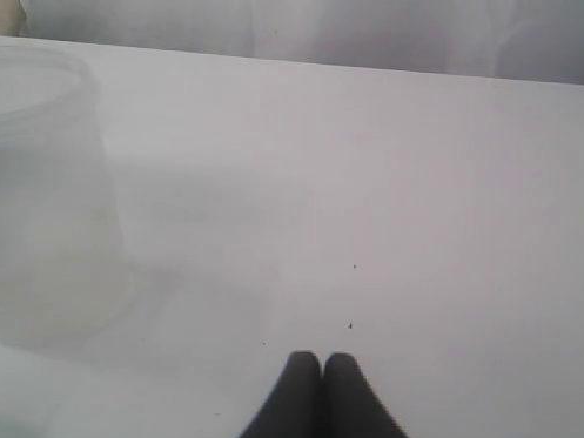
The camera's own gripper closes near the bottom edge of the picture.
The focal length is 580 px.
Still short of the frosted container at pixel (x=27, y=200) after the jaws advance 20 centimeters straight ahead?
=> no
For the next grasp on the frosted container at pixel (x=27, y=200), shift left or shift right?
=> I'd say left.
